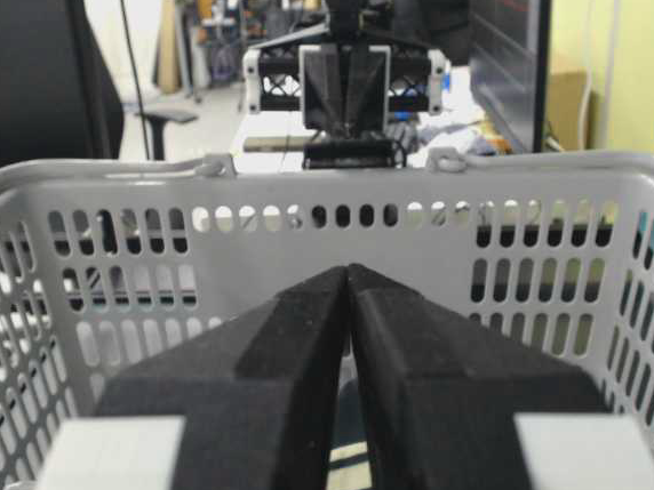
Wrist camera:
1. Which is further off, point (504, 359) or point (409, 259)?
Point (409, 259)
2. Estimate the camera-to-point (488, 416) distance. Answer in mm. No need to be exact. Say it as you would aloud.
Seventy-eight millimetres
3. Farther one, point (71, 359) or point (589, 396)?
Point (71, 359)
